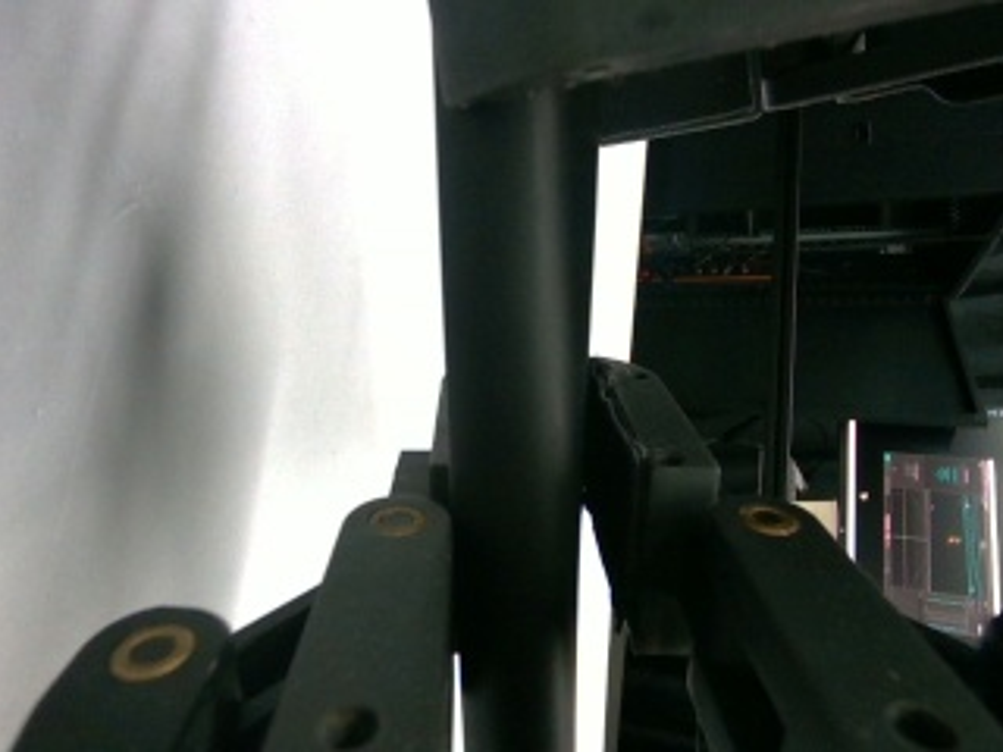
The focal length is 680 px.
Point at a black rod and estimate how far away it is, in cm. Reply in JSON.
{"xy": [518, 151], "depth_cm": 6.1}
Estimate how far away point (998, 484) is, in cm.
150.7
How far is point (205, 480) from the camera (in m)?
0.134
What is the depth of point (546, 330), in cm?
6.5
